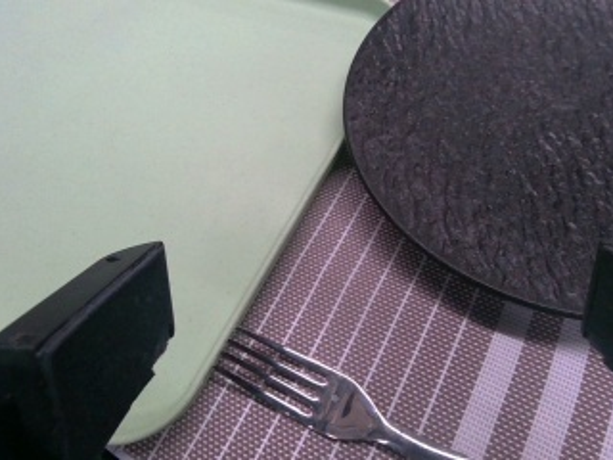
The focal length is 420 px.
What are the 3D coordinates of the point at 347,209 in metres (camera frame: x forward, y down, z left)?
(0.202, -0.010, -0.020)

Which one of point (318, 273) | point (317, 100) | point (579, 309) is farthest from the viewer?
point (317, 100)

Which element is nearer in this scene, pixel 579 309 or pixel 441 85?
pixel 579 309

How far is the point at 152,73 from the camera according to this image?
269 millimetres

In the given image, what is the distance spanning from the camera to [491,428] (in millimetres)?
150

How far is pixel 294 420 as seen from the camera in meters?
0.164

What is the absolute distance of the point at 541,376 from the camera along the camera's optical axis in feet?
0.505

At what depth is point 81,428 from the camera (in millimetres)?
64

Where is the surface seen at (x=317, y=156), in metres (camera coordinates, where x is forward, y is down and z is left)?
(0.219, -0.039, -0.006)

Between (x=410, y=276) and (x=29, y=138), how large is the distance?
23.9cm

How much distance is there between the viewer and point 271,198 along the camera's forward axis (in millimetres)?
212

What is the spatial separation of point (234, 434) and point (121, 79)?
223 millimetres

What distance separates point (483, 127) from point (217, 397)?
170mm

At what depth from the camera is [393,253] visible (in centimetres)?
18.8

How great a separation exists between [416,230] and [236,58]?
16.8 cm

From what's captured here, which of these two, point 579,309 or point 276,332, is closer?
point 579,309

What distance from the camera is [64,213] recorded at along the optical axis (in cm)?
23.1

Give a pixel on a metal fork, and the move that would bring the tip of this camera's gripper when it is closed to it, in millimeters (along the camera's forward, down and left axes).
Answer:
[334,397], offset (53, 60, 6)
